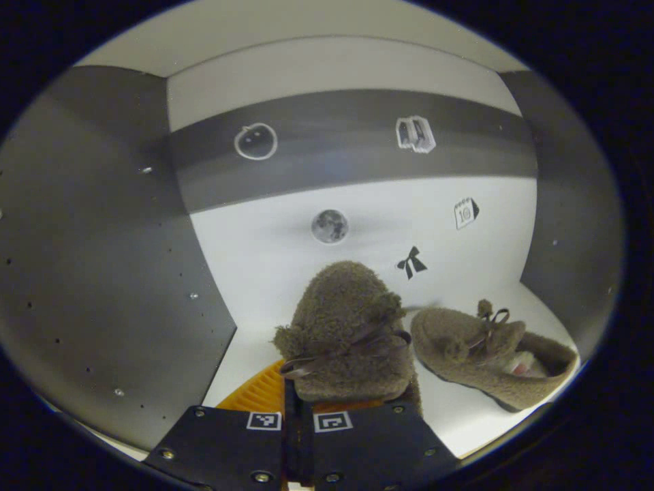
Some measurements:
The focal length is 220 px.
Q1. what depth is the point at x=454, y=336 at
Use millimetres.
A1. 171

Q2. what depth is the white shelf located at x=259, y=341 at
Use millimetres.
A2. 275

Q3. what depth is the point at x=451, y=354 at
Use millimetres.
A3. 161

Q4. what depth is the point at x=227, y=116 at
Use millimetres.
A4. 175

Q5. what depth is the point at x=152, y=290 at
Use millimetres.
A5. 147

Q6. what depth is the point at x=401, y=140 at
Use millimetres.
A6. 201

